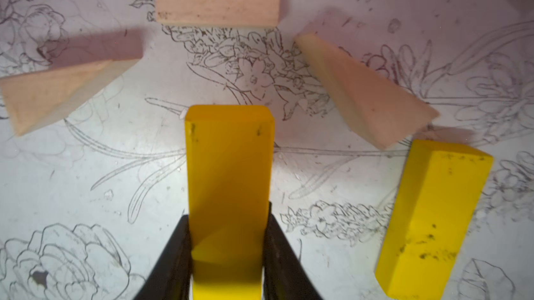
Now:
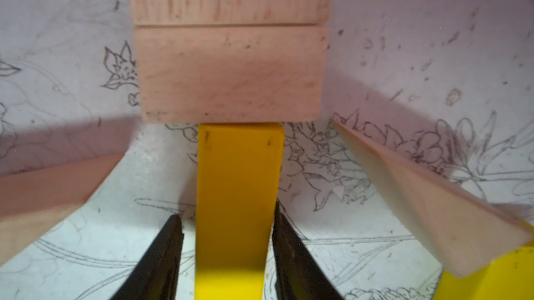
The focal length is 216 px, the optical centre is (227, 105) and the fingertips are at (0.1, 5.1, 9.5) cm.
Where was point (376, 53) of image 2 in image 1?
out of view
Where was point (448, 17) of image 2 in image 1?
out of view
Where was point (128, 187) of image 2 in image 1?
[141, 88]
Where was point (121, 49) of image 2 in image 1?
out of view
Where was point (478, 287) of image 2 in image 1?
[421, 189]
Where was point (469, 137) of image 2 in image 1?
[411, 62]
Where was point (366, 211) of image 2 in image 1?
[327, 124]
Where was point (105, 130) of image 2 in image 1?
[129, 39]
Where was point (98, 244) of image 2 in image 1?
[115, 136]
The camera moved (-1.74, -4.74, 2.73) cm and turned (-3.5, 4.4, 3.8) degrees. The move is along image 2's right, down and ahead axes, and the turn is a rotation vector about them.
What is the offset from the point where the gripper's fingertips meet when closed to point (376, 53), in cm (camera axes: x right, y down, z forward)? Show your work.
Same point in image 1: out of view, so can't triangulate
Depth ≈ 8.2 cm
Right of the camera ≈ 5.7 cm
Down from the camera ≈ -1.8 cm
From the fingertips = (right, down, depth) − fingertips = (5.7, -1.8, 8.2) − (0.1, 5.1, 9.5) = (5.6, -6.9, -1.3) cm
Would the fingertips close on that exact spot? no
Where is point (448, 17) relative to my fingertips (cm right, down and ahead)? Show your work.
Same point in image 1: out of view, so can't triangulate
Depth ≈ 7.9 cm
Right of the camera ≈ 8.2 cm
Down from the camera ≈ -3.0 cm
From the fingertips = (right, down, depth) − fingertips = (8.2, -3.0, 7.9) − (0.1, 5.1, 9.5) = (8.1, -8.1, -1.6) cm
Would the fingertips close on that exact spot? no
